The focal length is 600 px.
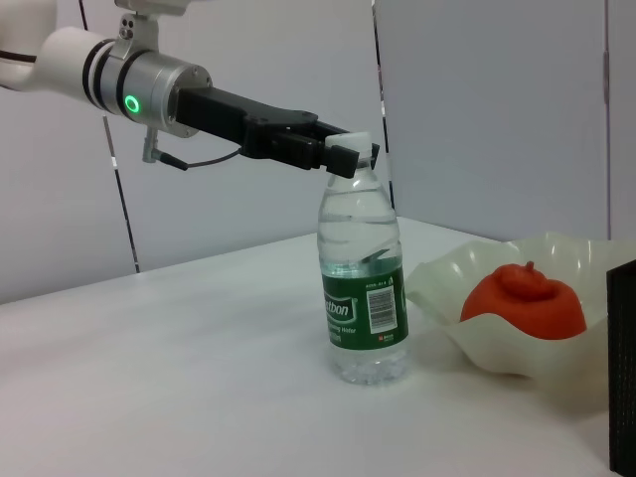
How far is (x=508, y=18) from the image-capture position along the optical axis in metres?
0.67

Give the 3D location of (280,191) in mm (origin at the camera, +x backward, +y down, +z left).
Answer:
(-898, -73, 66)

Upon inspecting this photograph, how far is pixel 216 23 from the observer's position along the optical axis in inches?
32.19

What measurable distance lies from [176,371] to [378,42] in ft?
1.98

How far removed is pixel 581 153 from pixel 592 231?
0.08 m

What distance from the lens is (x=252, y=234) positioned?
2.944ft

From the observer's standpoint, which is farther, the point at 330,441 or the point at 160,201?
the point at 160,201

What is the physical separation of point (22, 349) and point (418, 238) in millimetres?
490

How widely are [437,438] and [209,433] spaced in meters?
0.15

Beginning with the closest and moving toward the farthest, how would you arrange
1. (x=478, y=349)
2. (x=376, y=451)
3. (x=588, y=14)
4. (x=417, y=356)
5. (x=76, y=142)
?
(x=376, y=451), (x=478, y=349), (x=417, y=356), (x=588, y=14), (x=76, y=142)

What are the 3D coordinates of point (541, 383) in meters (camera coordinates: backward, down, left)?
(-0.407, 0.096, -0.145)

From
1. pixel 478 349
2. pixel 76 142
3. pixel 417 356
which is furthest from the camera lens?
pixel 76 142

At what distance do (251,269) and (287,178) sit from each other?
7.37 inches

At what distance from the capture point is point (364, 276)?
1.341 feet

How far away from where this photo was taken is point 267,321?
587 millimetres

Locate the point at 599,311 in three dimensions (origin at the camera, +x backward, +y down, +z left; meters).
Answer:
(-0.495, 0.058, -0.224)

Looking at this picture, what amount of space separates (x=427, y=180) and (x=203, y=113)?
50.2 centimetres

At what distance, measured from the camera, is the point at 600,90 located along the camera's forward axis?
583 mm

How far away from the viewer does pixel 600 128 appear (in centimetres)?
59.2

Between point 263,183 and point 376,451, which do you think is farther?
point 263,183

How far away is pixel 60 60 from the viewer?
44.8cm

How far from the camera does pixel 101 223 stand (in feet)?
2.68

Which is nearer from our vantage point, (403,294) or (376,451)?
(376,451)
